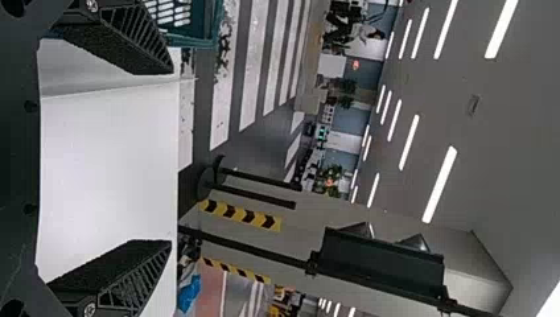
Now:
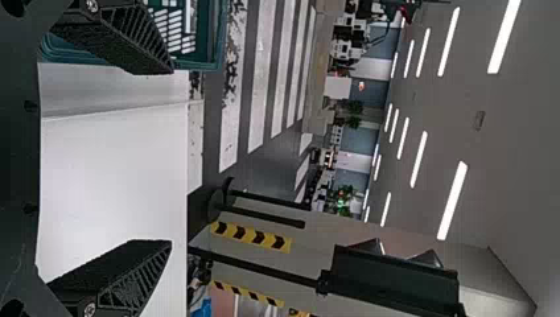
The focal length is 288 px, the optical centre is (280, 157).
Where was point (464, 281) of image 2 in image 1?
[447, 264]
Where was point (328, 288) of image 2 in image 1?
[317, 270]
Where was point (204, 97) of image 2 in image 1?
[195, 71]
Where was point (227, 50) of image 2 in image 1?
[220, 23]
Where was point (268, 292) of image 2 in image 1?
[257, 270]
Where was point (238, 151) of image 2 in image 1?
[229, 128]
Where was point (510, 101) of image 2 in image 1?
[505, 87]
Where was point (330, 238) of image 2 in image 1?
[320, 219]
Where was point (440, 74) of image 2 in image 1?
[436, 57]
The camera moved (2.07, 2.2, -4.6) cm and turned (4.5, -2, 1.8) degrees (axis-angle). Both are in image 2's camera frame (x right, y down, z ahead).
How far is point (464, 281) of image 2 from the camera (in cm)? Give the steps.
Match in image 1: (447, 264)
Lens distortion: small
Corrected for the turn = (447, 264) rotated by (-4.5, 2, -1.8) degrees = (470, 287)
Disparity in x = 470 − 464 = 6 px, too small to triangulate
Depth ≈ 228.9 cm
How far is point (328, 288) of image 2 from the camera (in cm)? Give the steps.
Match in image 1: (317, 270)
Lens distortion: small
Corrected for the turn = (317, 270) rotated by (-4.5, 2, -1.8) degrees = (333, 296)
Disparity in y = 296 − 288 = 8 px, too small to triangulate
Depth ≈ 167.8 cm
